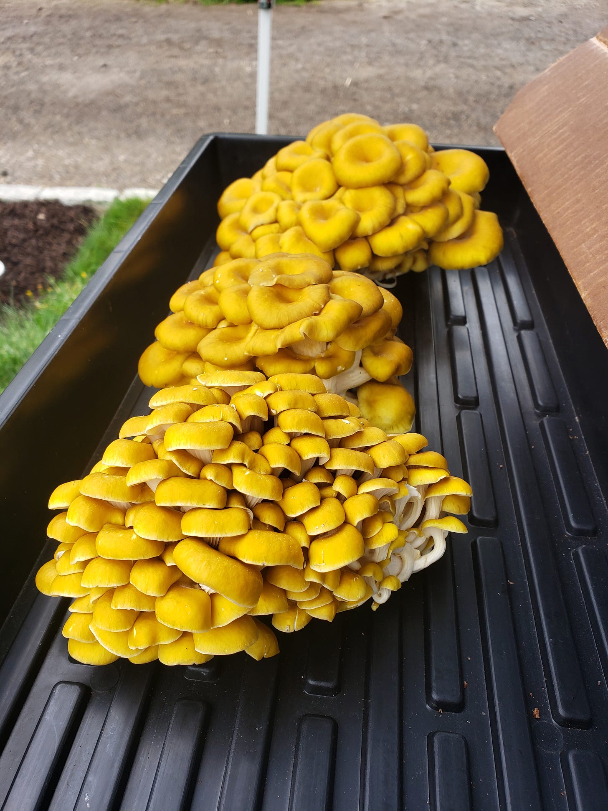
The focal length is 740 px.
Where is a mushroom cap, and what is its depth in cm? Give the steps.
Location: (219, 572)
Endpoints: (175, 547), (259, 594)
Span in pixels = sqrt((259 - 175)^2 + (594 - 547)^2) = 96 px
Real span ≈ 3.8 cm
Distance from the camera = focal length * real span / span in pixels = 740 * 3.8 / 96 = 29.3 cm
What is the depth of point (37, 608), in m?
0.390
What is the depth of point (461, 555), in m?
0.415
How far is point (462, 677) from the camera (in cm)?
36.3
